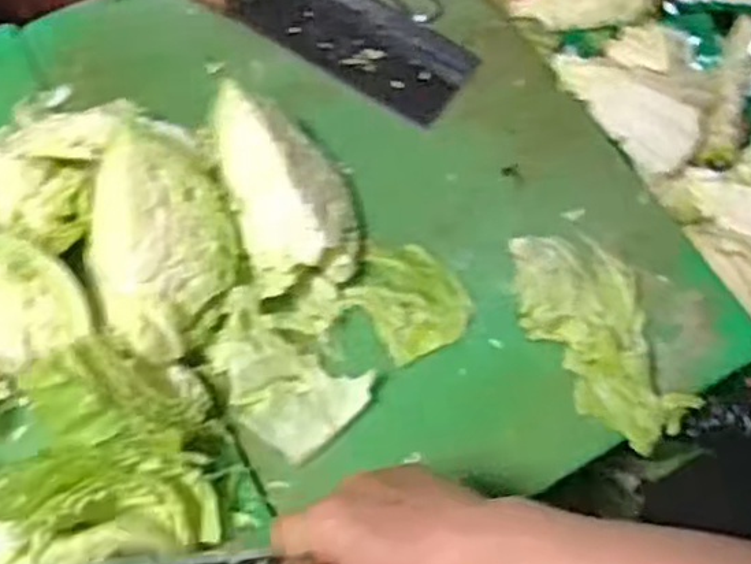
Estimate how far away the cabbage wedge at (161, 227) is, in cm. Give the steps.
Edges: (180, 133), (149, 360)
Real size ≈ 15.5 cm
Size in pixels = √((180 - 149)² + (360 - 133)²) = 229 px
Focal length ≈ 950 px
Distance from the camera = focal length × real size / size in pixels = 950 × 15.5 / 229 = 64.3 cm
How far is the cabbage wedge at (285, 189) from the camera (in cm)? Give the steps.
Edges: (223, 79), (289, 291)
Real size ≈ 16.2 cm
Size in pixels = √((289 - 223)² + (291 - 79)²) = 222 px
Distance from the camera = focal length × real size / size in pixels = 950 × 16.2 / 222 = 69.3 cm
